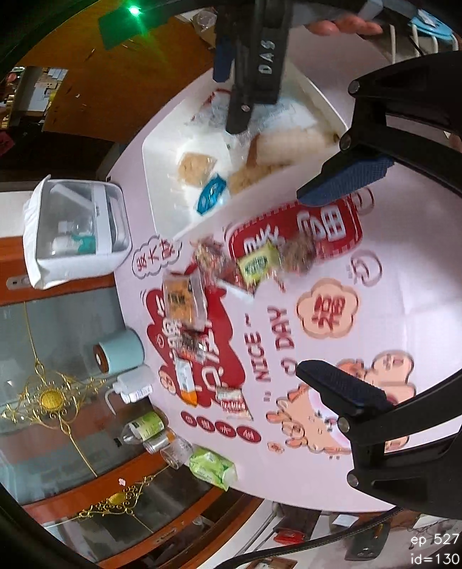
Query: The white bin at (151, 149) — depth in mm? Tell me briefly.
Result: Roughly 354 mm.
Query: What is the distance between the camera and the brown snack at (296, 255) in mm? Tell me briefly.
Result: Around 277 mm.
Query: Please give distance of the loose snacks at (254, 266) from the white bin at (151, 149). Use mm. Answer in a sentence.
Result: They're about 323 mm apart.
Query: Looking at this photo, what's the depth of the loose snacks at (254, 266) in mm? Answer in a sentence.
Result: The loose snacks at (254, 266) sit about 322 mm away.
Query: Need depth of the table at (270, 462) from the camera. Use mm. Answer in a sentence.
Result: I'd say 381 mm.
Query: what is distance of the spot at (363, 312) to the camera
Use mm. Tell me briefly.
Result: About 260 mm.
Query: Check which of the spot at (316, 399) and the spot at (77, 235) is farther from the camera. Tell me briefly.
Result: The spot at (77, 235), by depth.
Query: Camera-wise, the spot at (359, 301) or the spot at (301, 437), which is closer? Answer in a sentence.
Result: The spot at (359, 301) is the nearer one.
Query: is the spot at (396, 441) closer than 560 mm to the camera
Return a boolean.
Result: true
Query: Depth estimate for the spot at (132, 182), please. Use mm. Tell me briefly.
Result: 521 mm, roughly.
